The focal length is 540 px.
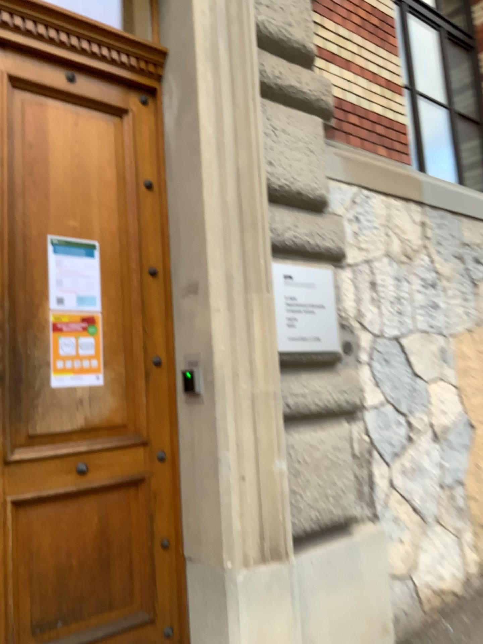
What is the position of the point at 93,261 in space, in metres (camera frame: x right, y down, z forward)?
(-0.62, -0.22, 2.27)

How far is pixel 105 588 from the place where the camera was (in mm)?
2104

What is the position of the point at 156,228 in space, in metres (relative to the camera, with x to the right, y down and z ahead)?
(-0.38, -0.39, 2.45)

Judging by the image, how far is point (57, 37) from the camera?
2.25 metres

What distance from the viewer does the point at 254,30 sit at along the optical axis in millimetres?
2492

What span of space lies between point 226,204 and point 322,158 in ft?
2.64

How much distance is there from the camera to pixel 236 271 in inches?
88.0

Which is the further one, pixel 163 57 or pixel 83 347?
pixel 163 57

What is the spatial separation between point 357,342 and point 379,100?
1699 mm

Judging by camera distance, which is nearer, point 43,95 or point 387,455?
point 43,95

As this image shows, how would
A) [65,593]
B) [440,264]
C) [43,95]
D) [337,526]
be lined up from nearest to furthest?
[65,593]
[43,95]
[337,526]
[440,264]

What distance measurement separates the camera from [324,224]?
2.70 metres

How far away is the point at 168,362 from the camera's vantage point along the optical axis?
2348 mm

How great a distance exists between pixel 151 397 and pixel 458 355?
205 centimetres

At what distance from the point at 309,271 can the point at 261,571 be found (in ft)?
4.24

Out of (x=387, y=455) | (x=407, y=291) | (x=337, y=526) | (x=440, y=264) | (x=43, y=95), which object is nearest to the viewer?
(x=43, y=95)

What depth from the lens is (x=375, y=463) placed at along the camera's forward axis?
2766mm

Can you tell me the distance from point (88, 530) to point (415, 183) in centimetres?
269

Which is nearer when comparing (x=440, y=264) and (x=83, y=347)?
(x=83, y=347)

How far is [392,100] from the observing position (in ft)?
11.8

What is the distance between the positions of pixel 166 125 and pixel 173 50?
0.35m

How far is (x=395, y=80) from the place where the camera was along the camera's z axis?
3.67 m

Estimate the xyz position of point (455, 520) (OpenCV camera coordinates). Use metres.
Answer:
(1.26, 1.20, 3.16)
